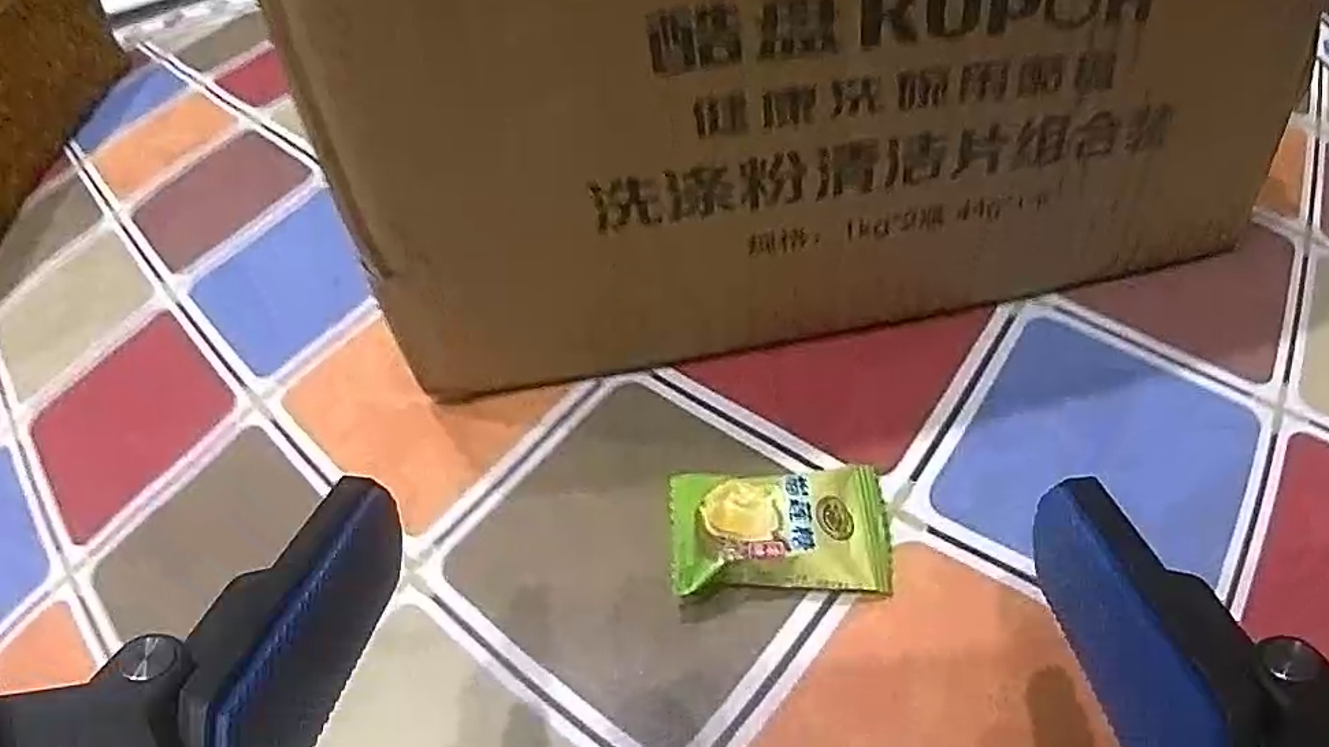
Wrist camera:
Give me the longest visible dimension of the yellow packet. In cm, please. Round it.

About 4 cm.

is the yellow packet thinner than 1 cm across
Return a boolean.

False

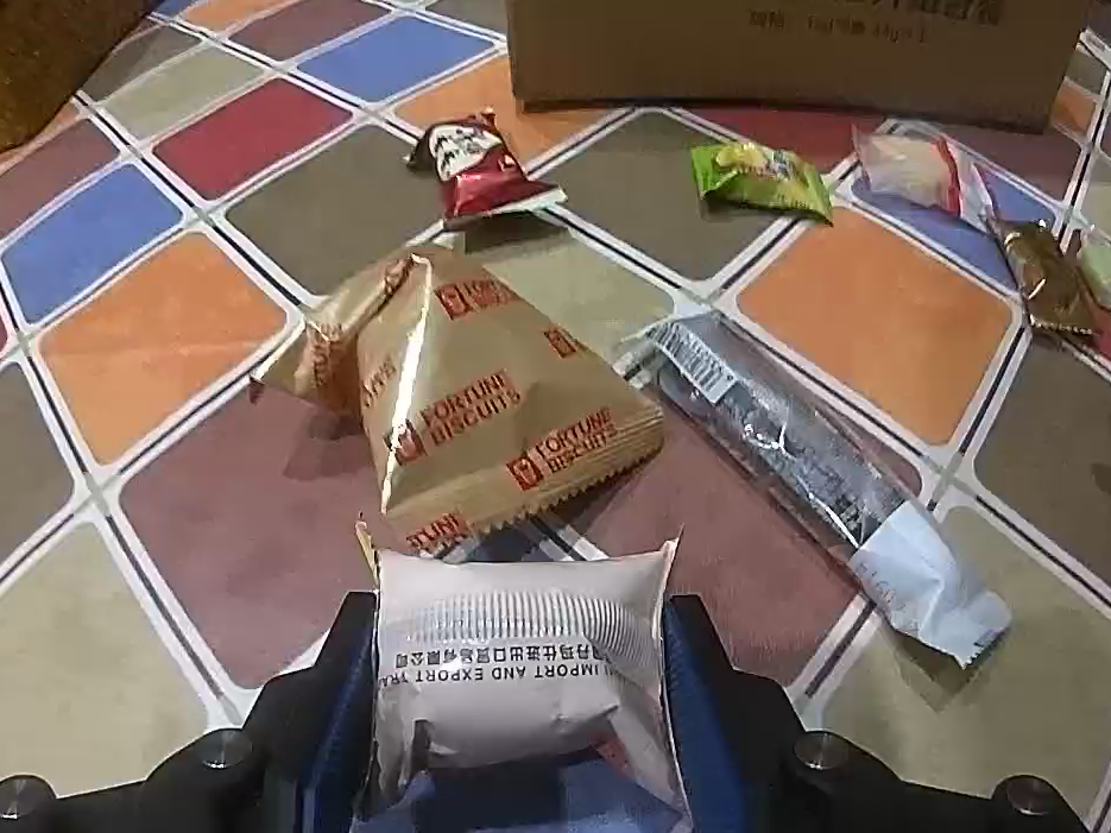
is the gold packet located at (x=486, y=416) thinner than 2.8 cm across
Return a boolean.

False

